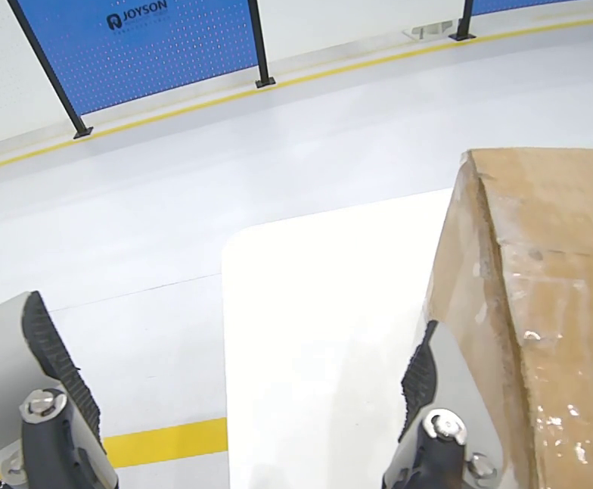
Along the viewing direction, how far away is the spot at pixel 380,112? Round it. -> Estimated at 89 inches.
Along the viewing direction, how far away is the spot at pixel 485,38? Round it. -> Estimated at 112 inches.
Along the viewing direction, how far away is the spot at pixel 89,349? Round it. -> Estimated at 48 inches.
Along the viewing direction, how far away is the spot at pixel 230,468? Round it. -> Estimated at 10 inches.
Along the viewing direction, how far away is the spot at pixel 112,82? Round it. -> Estimated at 100 inches.
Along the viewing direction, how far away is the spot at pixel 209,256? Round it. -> Estimated at 61 inches.
